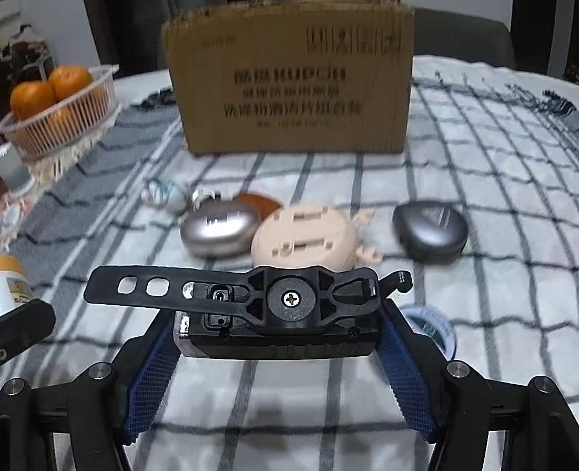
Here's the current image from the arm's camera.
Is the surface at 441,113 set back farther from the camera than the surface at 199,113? yep
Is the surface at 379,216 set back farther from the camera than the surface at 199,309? yep
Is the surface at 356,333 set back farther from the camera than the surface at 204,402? nope
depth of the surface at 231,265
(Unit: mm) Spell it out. two hundred thirty-three millimetres
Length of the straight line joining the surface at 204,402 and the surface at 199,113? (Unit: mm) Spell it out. two hundred sixty-one millimetres
